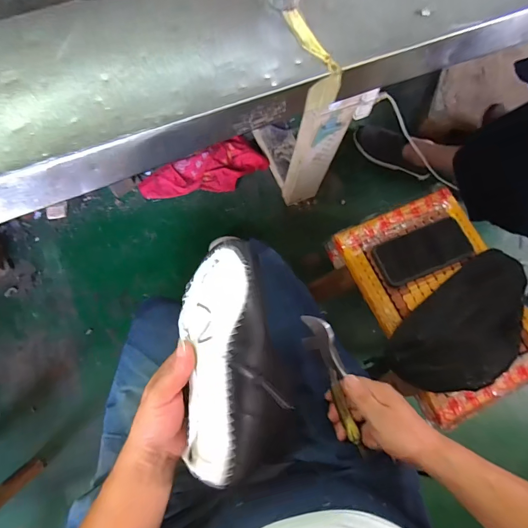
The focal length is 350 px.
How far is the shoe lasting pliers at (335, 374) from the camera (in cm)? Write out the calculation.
Opposite edges: (313, 316), (362, 448)
Actual size parallel to the image plane ~ 18.1 cm
Size in the image = sqrt((362 - 313)**2 + (448 - 316)**2) = 141 px
Depth = focal length * actual size / size in the image = 350 * 18.1 / 141 = 44.9 cm
